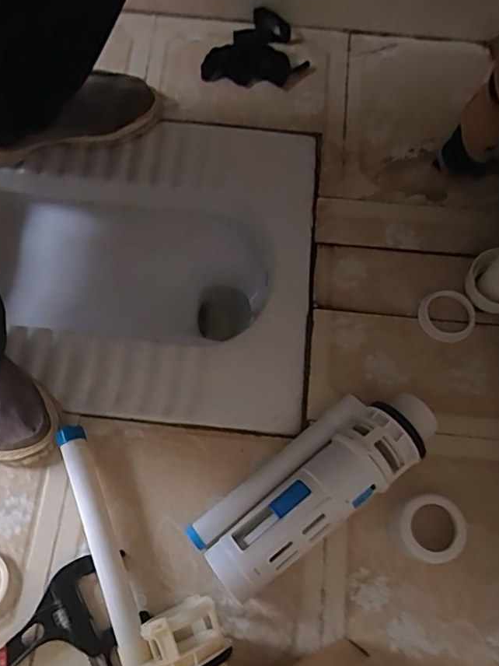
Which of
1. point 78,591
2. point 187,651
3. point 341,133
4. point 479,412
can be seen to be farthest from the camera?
point 341,133

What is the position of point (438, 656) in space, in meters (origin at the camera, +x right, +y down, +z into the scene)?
(0.200, 0.342, 0.477)

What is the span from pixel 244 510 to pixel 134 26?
74.6 centimetres

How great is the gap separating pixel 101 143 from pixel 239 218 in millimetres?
219

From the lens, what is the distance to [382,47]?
2.592ft

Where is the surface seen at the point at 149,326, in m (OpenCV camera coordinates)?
(-0.163, -0.008, 0.785)

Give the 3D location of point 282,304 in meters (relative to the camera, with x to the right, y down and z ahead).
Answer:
(0.043, -0.034, 0.645)

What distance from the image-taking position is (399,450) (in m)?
0.496

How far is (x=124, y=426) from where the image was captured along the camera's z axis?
1.853 ft

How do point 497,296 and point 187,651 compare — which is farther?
point 497,296

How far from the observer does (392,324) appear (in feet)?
2.083

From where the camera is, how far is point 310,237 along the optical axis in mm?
680

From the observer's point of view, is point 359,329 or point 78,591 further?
point 359,329

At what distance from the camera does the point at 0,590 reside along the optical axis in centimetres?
48.5

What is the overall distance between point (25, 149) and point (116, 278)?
21.3 centimetres

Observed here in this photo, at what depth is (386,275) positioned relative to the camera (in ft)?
2.134

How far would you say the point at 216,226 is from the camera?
734 mm

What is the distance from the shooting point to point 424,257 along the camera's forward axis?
662mm

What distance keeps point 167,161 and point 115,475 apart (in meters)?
0.443

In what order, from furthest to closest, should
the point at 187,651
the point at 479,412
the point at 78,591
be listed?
the point at 479,412, the point at 78,591, the point at 187,651

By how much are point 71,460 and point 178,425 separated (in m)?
0.127

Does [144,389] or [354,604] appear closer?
[354,604]

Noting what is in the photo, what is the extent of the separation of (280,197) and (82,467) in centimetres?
44.5
